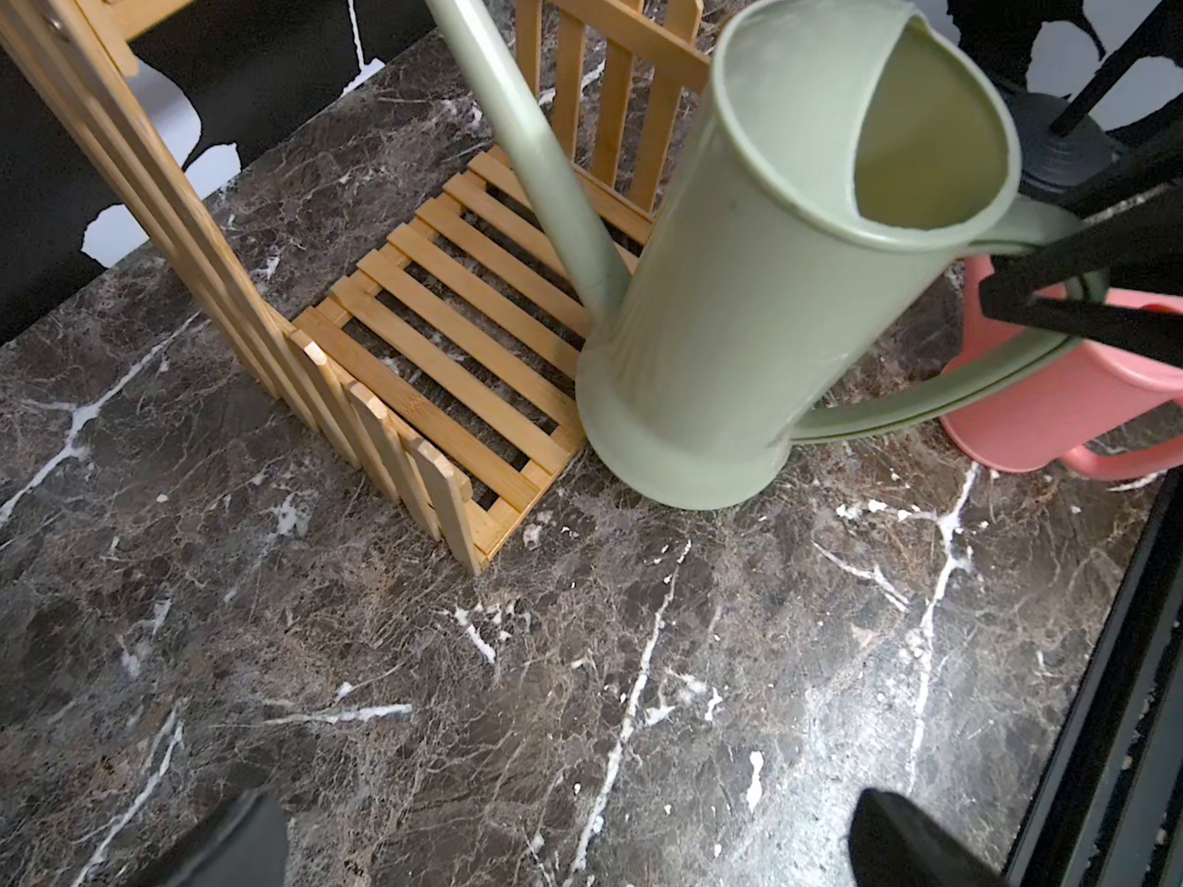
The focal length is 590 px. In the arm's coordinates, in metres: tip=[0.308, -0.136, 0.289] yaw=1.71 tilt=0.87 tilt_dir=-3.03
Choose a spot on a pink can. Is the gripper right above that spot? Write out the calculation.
Pink can: at (1039, 423)
Where the gripper would land: (549, 770)
Gap right in the image ≈ 0.316 m
Gap up in the image ≈ 0.191 m
Image right, in the arm's axes = (cos(yaw), sin(yaw)) = (cos(1.71), sin(1.71)) = (-0.139, 0.990)
Image up, in the arm's axes = (-sin(yaw), cos(yaw)) = (-0.990, -0.139)
Move = gap right · image right + gap up · image up = 0.316 · (-0.139, 0.990) + 0.191 · (-0.990, -0.139) = (-0.233, 0.286) m
Goal = tip + move = (0.308, -0.136) + (-0.233, 0.286) = (0.075, 0.150) m
Length of the move = √((-0.233)² + 0.286²) = 0.369 m
Lined up (within 0.02 m)? 0.369 ≥ 0.02, so no
